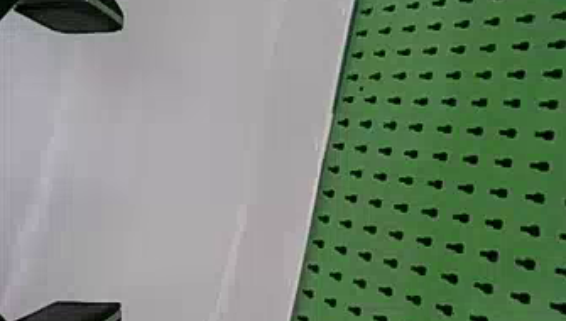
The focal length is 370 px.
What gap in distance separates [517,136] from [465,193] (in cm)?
10.8

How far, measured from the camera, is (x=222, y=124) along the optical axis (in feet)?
1.583

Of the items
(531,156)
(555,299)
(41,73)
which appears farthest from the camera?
(531,156)

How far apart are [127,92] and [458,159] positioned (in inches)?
18.01

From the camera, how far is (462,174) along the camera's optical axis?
530mm

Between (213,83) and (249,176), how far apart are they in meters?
0.136

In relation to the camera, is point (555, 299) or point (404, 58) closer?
point (555, 299)

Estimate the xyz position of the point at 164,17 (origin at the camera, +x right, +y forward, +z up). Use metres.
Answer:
(-0.129, 0.406, 0.156)

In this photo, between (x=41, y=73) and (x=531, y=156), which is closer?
(x=41, y=73)

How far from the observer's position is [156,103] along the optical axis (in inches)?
16.21

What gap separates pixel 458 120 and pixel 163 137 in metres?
0.428

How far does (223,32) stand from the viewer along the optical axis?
1.538ft

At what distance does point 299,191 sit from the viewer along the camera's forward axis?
0.616 metres

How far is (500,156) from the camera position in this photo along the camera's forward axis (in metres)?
0.506

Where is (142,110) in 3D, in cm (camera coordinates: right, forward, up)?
(-15.1, 40.1, 5.4)

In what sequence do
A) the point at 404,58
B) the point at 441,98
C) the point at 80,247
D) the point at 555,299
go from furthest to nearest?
the point at 404,58 → the point at 441,98 → the point at 555,299 → the point at 80,247

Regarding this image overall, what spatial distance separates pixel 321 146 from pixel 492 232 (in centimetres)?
30.6

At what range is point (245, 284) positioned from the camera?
53.0 cm

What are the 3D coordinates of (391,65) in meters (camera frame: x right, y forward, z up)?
(0.191, 0.637, 0.168)

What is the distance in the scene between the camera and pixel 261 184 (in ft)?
1.760

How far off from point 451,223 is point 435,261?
60 mm

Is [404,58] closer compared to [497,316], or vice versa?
[497,316]

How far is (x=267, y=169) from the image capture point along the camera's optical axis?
545 millimetres
